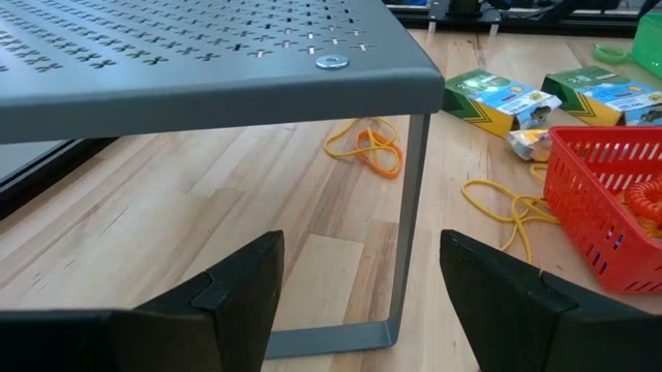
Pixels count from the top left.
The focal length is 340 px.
Given pixel (x=495, y=39) and the grey riser located at (x=208, y=52), the farther one from the lens is pixel (x=495, y=39).
In this photo, of pixel (x=555, y=249) and pixel (x=145, y=117), the one closer to the camera is pixel (x=145, y=117).
From the look of it, pixel (x=138, y=341) is 4 cm from the camera.
The z-distance from the camera to pixel (x=593, y=151) is 24 cm.
Measured from the camera, pixel (x=482, y=96) is 35 cm away.
In camera coordinates, pixel (x=306, y=182) has a depth of 30 cm.
